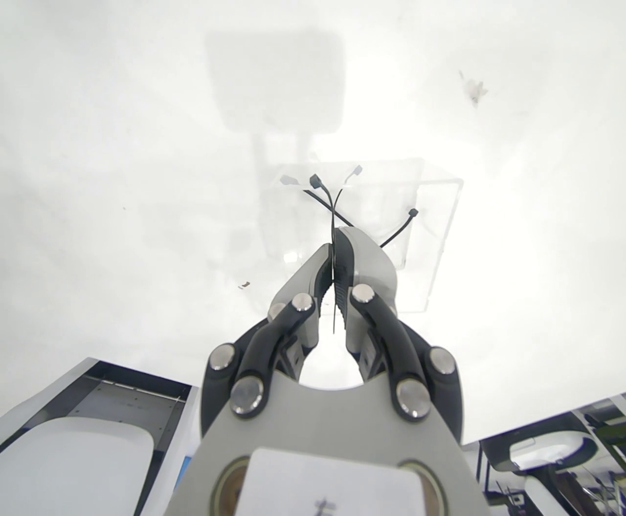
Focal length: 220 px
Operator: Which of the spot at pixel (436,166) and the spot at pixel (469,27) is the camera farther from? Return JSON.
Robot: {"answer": "spot at pixel (436,166)"}
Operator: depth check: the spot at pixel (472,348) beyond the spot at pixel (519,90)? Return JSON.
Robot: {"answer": true}
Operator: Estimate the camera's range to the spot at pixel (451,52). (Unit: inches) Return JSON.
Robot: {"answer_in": 4.3}
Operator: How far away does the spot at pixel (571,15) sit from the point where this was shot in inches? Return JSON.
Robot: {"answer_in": 4.0}
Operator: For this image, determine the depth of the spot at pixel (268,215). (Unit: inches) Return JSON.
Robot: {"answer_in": 6.0}
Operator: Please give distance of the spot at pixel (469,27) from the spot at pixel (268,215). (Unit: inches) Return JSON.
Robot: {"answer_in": 5.8}
